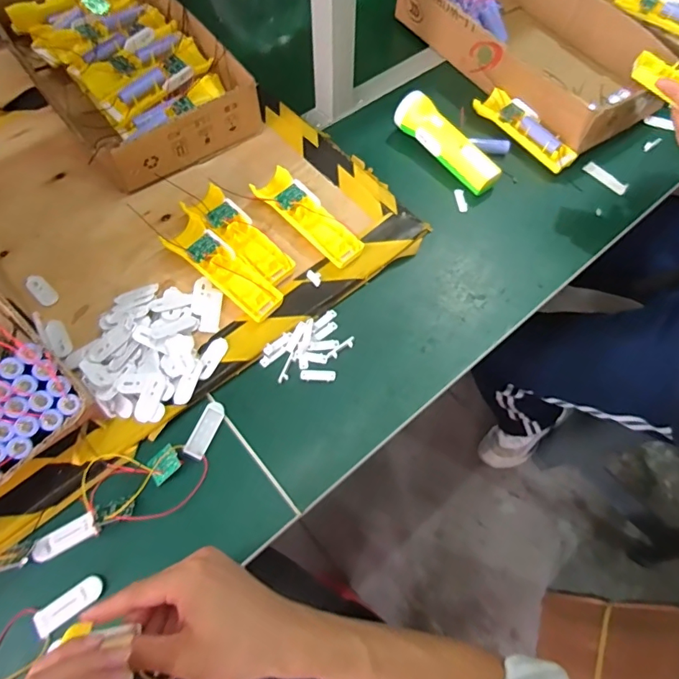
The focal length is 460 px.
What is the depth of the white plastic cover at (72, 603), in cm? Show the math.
Endpoints: (35, 630), (102, 579)
Physical size ≈ 7.5 cm
Size in the image = √((102 - 35)² + (630 - 579)²) = 84 px
Depth = focal length × physical size / size in the image = 460 × 7.5 / 84 = 41.1 cm
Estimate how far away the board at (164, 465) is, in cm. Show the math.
Endpoints: (151, 477), (178, 452)
Physical size ≈ 3.5 cm
Size in the image = √((178 - 151)² + (477 - 452)²) = 37 px
Depth = focal length × physical size / size in the image = 460 × 3.5 / 37 = 43.5 cm
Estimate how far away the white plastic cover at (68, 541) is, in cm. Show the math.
Endpoints: (30, 556), (95, 522)
Physical size ≈ 6.8 cm
Size in the image = √((95 - 30)² + (556 - 522)²) = 73 px
Depth = focal length × physical size / size in the image = 460 × 6.8 / 73 = 42.8 cm
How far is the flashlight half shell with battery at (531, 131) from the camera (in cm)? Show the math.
Endpoints: (475, 98), (565, 168)
Physical size ≈ 16.2 cm
Size in the image = √((565 - 475)² + (168 - 98)²) = 114 px
Depth = focal length × physical size / size in the image = 460 × 16.2 / 114 = 65.4 cm
